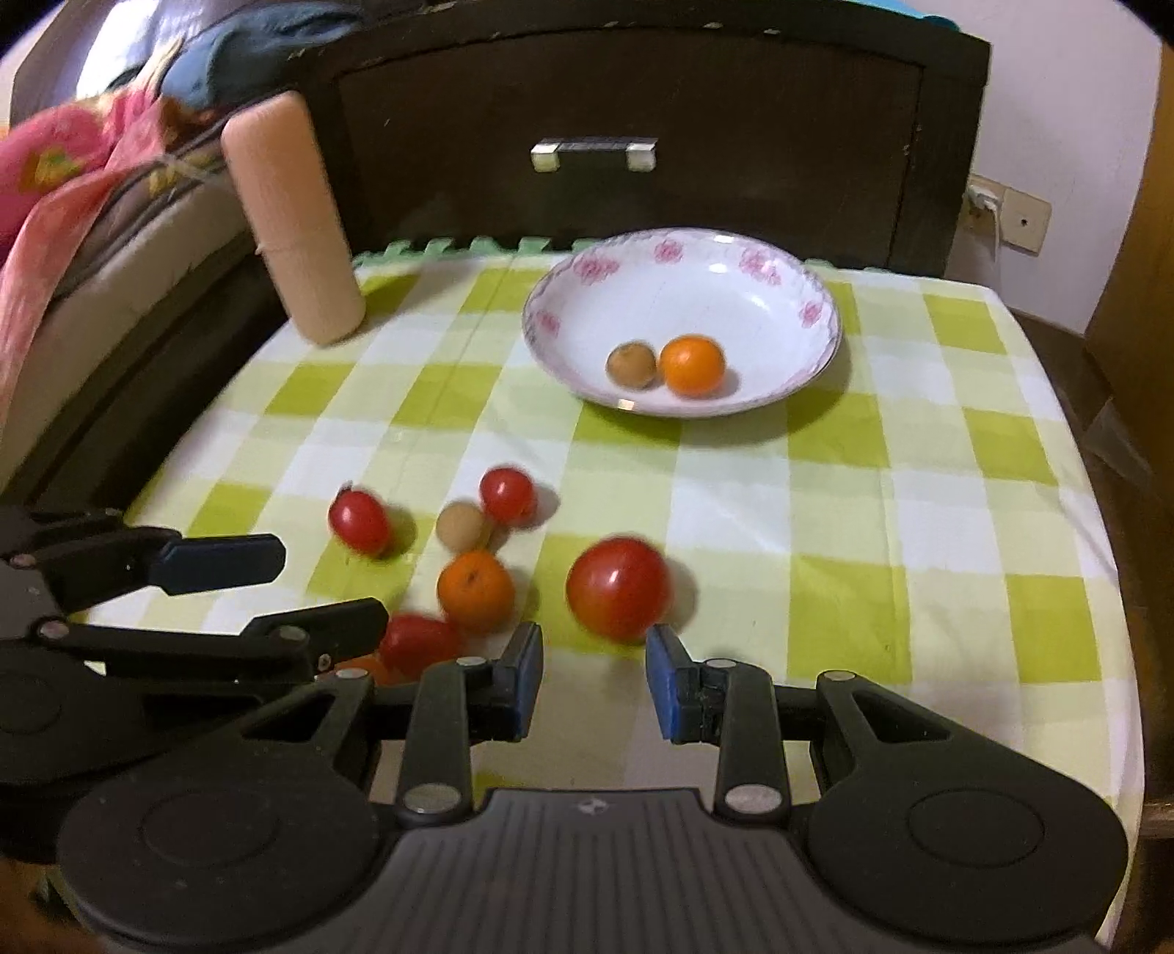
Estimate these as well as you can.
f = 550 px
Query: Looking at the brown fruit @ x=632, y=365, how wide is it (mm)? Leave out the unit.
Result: 27
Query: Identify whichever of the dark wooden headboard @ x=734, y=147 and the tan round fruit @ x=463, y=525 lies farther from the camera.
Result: dark wooden headboard
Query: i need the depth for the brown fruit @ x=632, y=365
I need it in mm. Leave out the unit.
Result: 277
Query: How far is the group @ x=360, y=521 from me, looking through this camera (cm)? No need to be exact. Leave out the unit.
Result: 24
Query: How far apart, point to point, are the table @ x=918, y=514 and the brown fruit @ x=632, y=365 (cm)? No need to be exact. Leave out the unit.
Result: 16
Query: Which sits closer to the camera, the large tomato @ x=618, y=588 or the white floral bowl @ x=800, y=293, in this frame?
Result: large tomato
